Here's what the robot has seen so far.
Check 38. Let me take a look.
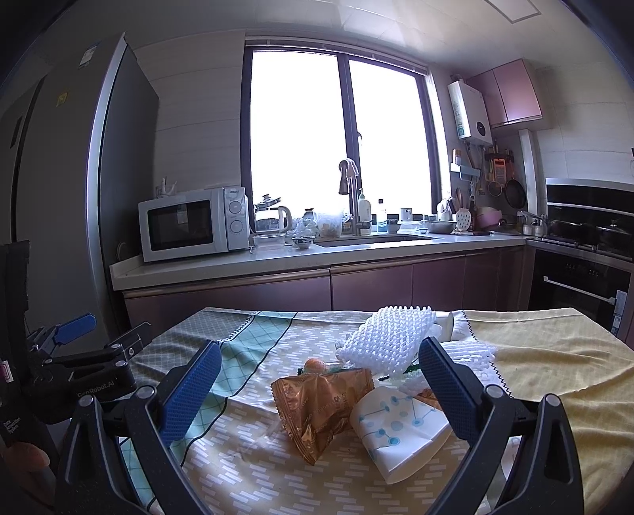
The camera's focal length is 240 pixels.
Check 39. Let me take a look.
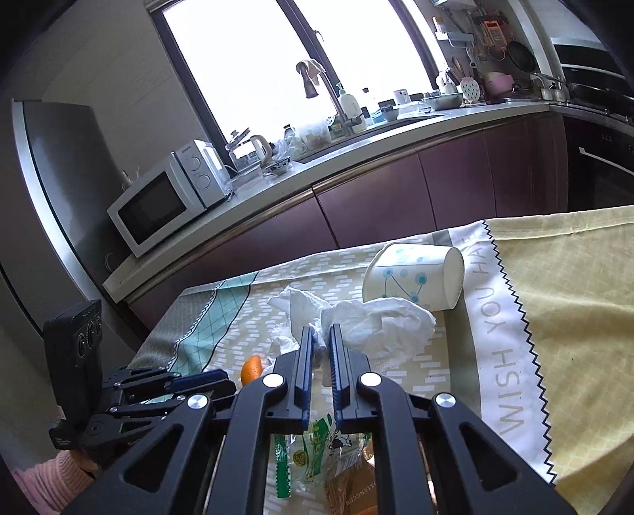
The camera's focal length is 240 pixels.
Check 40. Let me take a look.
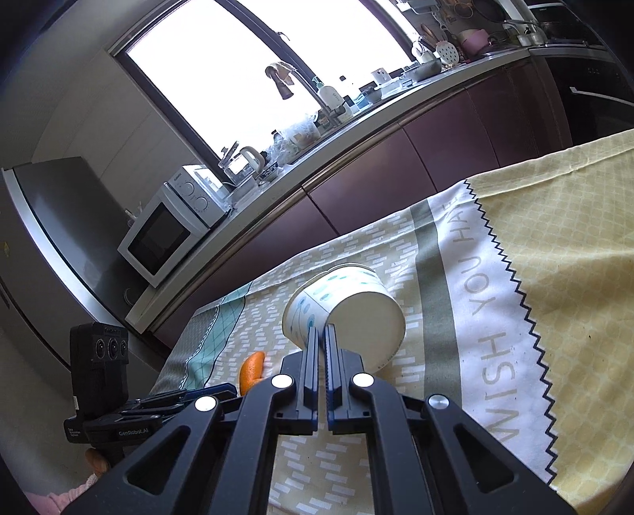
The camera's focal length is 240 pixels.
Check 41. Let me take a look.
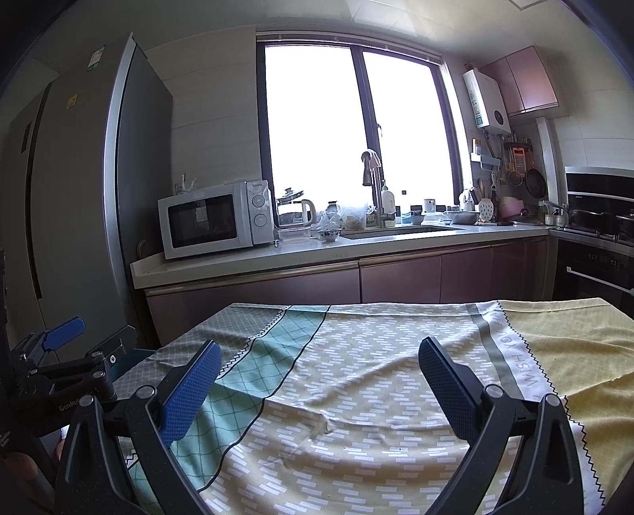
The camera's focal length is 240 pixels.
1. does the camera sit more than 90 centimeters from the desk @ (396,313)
no
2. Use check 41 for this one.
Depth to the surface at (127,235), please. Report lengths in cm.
62.9 centimeters
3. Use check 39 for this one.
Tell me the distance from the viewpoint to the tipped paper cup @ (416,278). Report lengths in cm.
18.5 centimeters
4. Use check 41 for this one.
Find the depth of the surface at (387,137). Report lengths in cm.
137.5 centimeters
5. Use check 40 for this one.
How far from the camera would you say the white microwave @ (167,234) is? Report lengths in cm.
75.5 centimeters
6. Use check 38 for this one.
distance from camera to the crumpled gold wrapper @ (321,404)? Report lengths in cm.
19.0 centimeters
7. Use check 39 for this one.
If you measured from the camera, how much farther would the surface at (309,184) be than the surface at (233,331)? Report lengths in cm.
30.7 centimeters
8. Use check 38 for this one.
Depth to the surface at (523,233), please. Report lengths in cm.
138.6 centimeters
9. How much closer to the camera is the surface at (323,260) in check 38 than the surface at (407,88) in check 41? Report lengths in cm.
51.2 centimeters
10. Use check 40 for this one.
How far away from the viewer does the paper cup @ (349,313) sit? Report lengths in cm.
12.8 centimeters
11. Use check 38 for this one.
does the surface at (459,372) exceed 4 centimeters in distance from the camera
yes
